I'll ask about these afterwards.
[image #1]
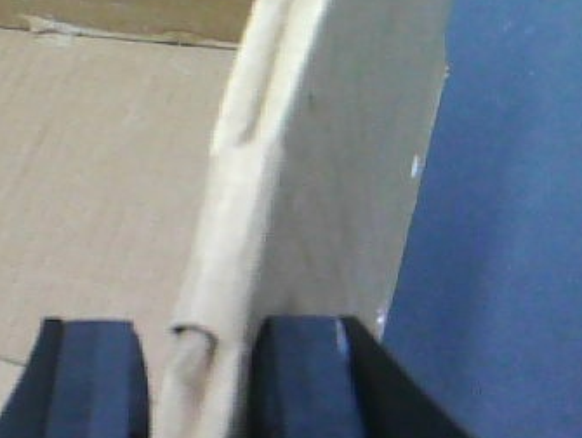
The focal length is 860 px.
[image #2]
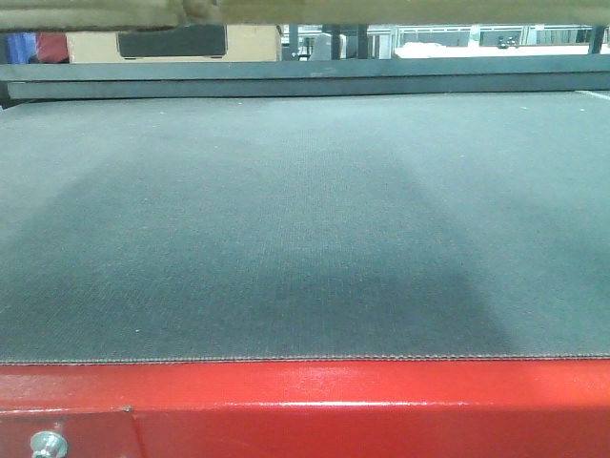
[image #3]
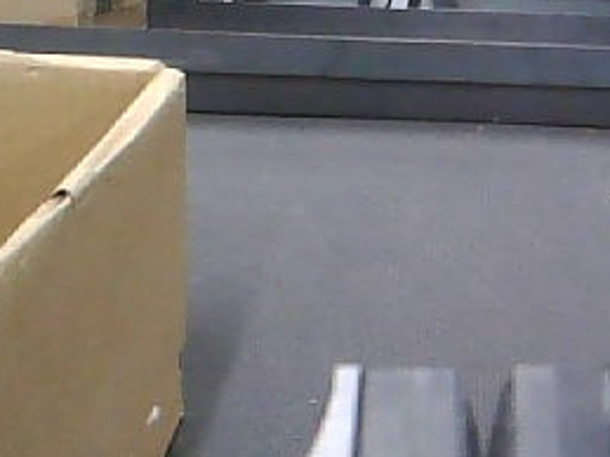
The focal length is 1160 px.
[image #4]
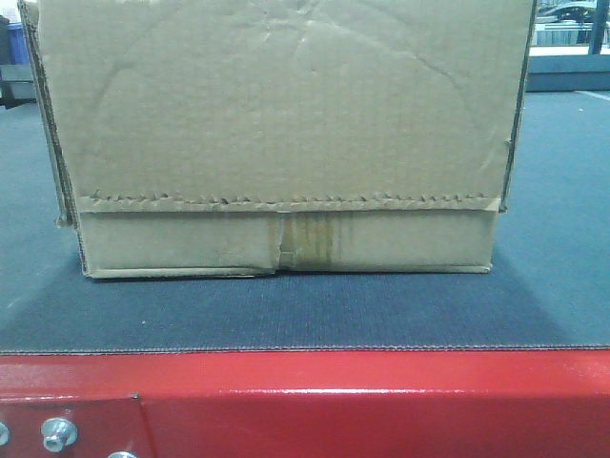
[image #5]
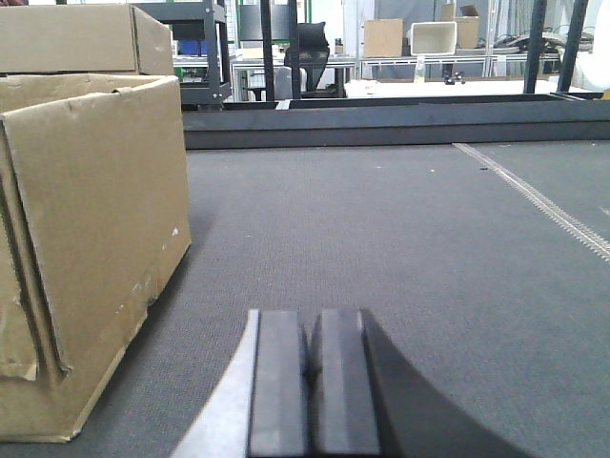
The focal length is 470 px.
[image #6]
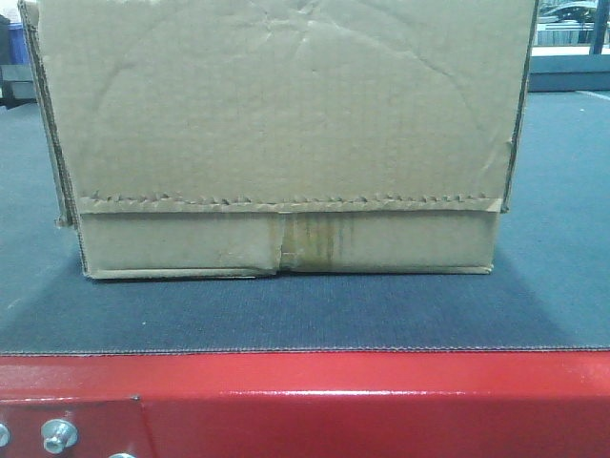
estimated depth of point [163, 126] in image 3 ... 52.3 centimeters
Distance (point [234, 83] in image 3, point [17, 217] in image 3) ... 48.3 centimeters
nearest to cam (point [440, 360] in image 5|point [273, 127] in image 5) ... point [440, 360] in image 5
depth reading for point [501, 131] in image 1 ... 55.5 centimeters
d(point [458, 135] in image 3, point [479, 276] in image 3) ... 27.0 centimeters
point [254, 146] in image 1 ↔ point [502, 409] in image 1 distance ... 40.0 centimeters
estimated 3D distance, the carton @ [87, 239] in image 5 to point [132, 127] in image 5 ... 10.6 centimeters
